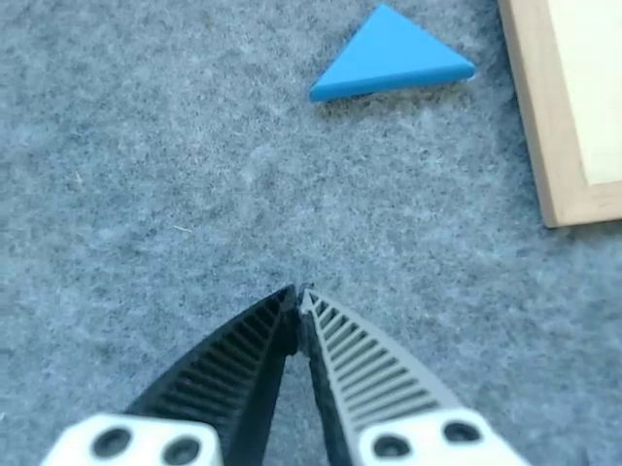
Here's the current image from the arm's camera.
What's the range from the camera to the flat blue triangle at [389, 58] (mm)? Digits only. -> 127
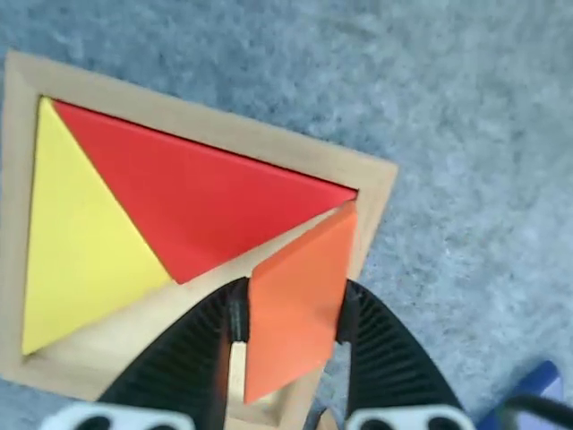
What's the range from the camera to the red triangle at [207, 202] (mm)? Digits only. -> 129
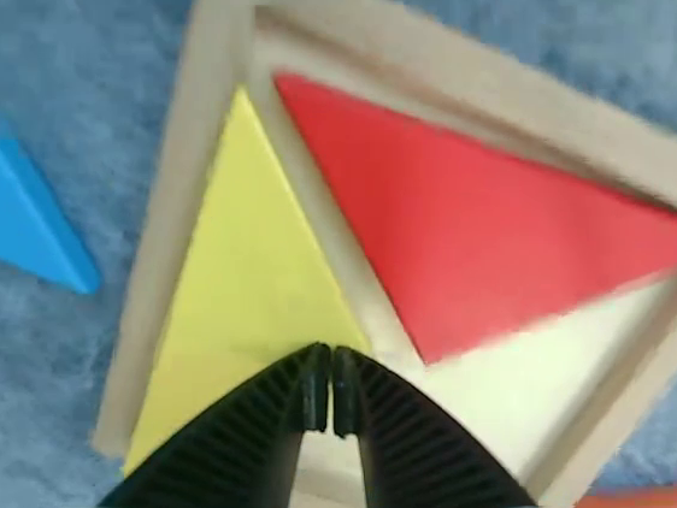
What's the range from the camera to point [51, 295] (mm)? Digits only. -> 128
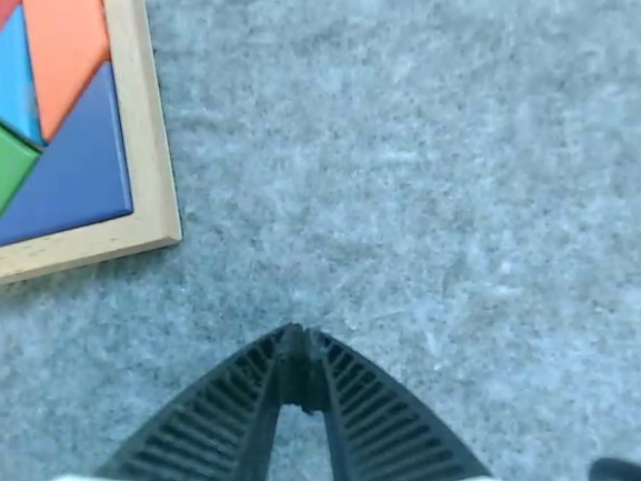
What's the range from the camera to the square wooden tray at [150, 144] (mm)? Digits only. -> 147
